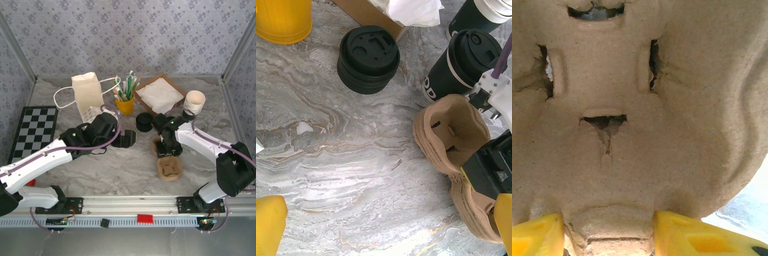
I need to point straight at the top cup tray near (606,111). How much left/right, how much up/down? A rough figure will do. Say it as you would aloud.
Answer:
one millimetre to the left, thirty-six millimetres up
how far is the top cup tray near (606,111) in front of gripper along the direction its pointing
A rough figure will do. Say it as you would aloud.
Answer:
thirty-three millimetres
